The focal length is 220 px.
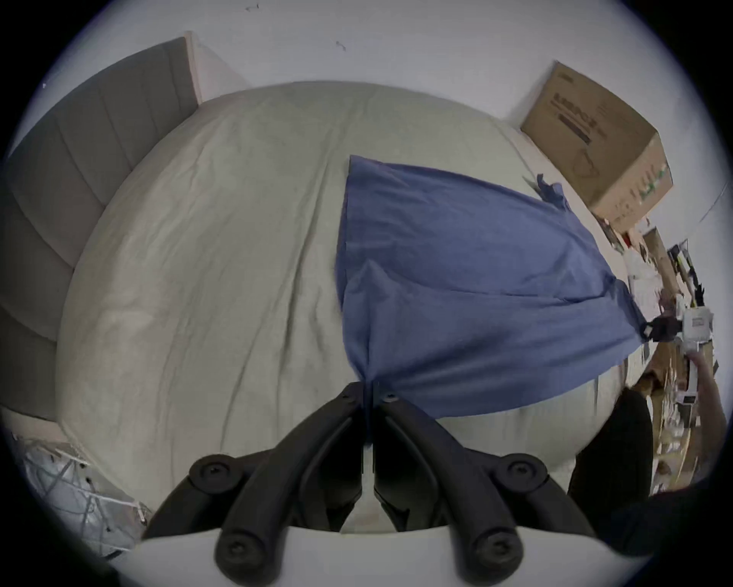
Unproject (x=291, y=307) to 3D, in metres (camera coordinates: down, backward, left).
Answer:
(0.012, -0.199, 0.072)

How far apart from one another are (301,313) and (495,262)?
0.823 ft

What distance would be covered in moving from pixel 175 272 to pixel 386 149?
379mm

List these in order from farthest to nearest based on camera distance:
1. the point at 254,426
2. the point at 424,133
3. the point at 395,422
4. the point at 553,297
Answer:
the point at 424,133 → the point at 553,297 → the point at 254,426 → the point at 395,422

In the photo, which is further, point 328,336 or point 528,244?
point 528,244

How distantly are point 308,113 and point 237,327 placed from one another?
1.632ft

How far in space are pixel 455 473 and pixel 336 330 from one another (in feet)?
0.53

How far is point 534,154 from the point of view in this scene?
0.54m

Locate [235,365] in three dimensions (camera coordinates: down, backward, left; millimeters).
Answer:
(65, -168, 120)

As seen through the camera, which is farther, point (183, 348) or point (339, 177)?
point (339, 177)

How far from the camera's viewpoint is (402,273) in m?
0.23

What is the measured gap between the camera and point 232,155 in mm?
289

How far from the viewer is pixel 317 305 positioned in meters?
0.20

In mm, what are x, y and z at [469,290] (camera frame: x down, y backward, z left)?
(-5, -236, -119)

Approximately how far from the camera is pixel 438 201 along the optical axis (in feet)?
0.94

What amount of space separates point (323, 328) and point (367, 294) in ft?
0.17

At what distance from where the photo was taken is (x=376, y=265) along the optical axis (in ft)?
0.74

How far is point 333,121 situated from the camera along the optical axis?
369 millimetres

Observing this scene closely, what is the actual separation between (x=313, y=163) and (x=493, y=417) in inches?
16.28

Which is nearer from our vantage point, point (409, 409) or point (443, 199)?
point (409, 409)

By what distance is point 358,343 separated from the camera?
19.0 cm

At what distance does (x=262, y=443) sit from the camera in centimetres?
14.5

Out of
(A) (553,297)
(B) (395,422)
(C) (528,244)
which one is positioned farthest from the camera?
(C) (528,244)
